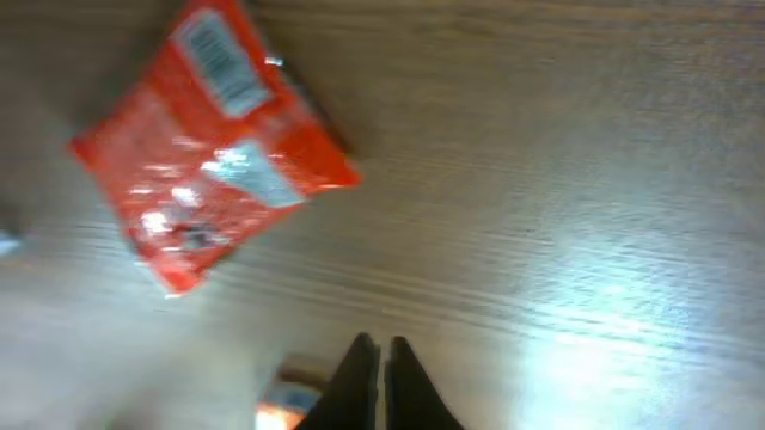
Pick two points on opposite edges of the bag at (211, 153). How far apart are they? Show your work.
True size: about 9.7 cm
Opposite edges: (152, 62), (260, 230)
Size in the image = sqrt((260 - 152)^2 + (230 - 62)^2) = 200 px
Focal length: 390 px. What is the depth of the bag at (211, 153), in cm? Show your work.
Depth = focal length * true size / size in the image = 390 * 9.7 / 200 = 18.9 cm
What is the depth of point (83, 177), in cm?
25.5
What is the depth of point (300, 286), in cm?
25.7
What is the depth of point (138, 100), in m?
0.188
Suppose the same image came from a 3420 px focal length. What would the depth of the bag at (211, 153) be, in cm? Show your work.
Depth = focal length * true size / size in the image = 3420 * 9.7 / 200 = 165.9 cm
